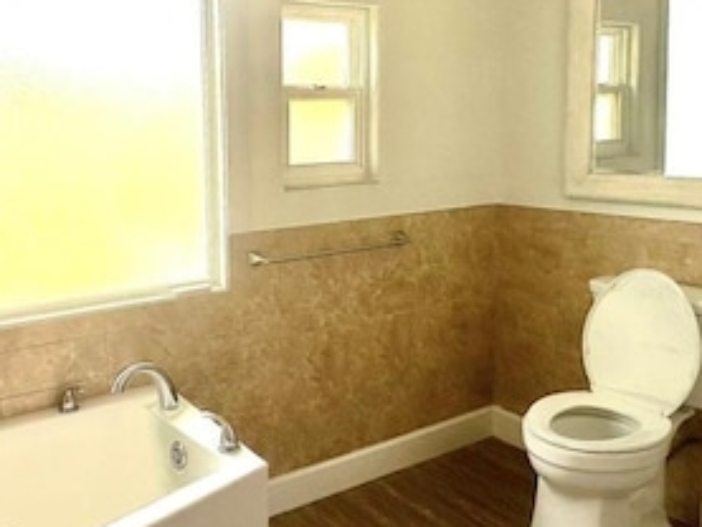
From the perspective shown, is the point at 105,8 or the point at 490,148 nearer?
the point at 105,8

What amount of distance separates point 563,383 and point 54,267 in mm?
1966

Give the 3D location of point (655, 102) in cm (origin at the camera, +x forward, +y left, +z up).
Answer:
(238, -96, 56)

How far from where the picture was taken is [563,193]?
8.64ft

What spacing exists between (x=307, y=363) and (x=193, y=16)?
1.24 m

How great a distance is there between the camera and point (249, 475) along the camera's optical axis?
4.99ft

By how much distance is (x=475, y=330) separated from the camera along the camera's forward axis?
288 centimetres

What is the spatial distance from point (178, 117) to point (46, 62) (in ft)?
1.44

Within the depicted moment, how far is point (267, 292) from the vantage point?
217 cm

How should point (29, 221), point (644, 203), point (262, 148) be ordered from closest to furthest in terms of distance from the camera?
1. point (29, 221)
2. point (262, 148)
3. point (644, 203)

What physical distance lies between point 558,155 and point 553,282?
19.1 inches

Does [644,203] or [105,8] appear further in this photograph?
[644,203]

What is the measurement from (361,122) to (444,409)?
1.24 meters

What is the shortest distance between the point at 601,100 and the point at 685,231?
522 millimetres

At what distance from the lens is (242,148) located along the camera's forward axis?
6.58ft

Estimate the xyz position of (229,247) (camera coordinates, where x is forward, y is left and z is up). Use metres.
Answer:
(2.04, 0.41, 0.06)

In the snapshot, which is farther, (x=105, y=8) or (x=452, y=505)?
(x=452, y=505)

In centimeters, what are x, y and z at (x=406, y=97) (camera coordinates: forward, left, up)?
(245, -17, 63)

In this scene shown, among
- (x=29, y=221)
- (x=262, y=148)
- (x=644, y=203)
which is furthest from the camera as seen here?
(x=644, y=203)

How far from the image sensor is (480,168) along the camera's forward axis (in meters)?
2.75

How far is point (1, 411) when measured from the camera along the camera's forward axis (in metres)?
1.66

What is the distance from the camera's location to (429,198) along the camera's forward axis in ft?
8.52

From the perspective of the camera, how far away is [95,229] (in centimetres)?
183
